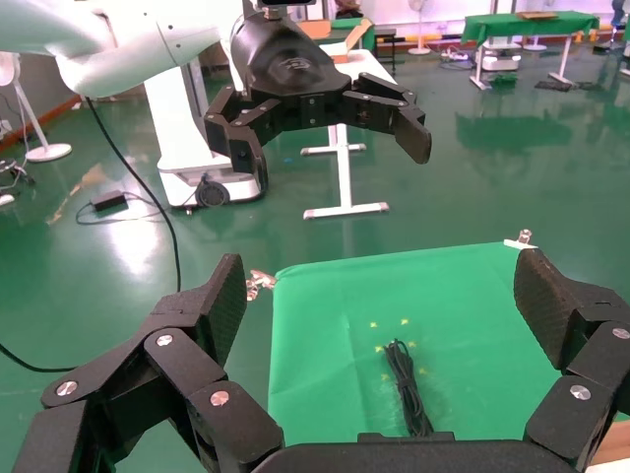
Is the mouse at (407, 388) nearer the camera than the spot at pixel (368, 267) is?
Yes.
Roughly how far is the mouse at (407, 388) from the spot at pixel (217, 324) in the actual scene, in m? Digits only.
0.615
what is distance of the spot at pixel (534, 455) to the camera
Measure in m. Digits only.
0.063
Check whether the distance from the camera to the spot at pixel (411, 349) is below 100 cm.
Yes.
